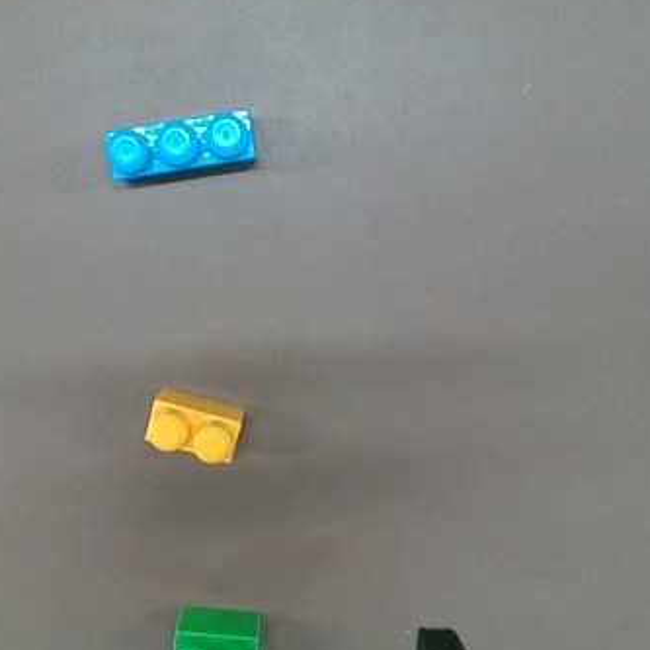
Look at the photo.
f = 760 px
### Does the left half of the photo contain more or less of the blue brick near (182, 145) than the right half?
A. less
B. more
B.

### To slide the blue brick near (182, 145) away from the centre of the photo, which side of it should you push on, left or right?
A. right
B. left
A.

